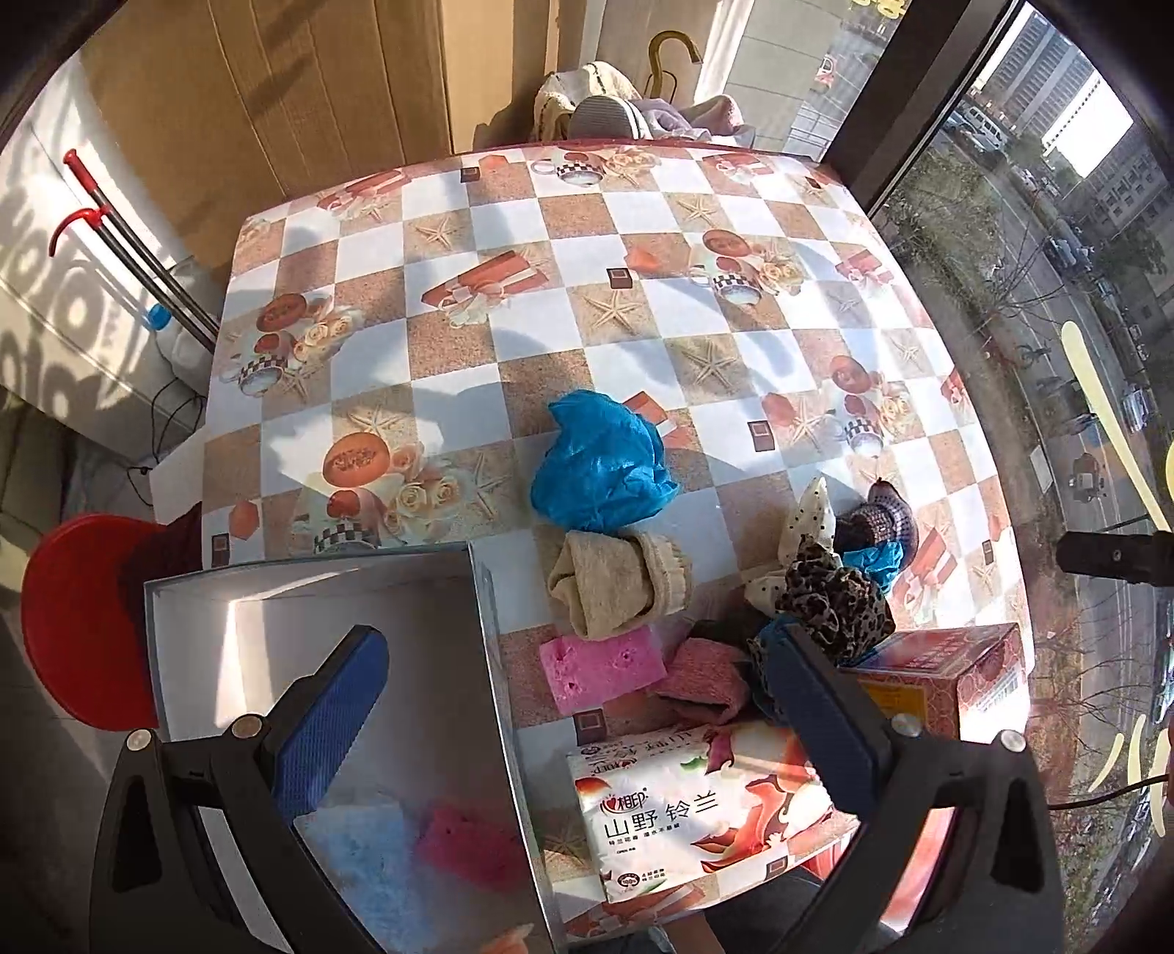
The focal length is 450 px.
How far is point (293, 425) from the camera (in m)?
0.297
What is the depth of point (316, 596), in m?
0.268
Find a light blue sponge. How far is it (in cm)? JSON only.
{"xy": [360, 844], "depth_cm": 19.6}
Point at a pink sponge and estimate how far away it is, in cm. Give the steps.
Location: (602, 668)
Opposite edges: (546, 680), (663, 651)
Apparent size = sqrt((663 - 546)^2 + (680 - 651)^2) = 121 px
Real size: about 7.3 cm
Depth = focal length * real size / apparent size = 450 * 7.3 / 121 = 27.1 cm
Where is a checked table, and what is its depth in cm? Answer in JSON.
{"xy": [513, 242], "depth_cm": 35.6}
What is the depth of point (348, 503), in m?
0.289
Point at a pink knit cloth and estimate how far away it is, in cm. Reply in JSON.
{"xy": [704, 671], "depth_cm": 24.4}
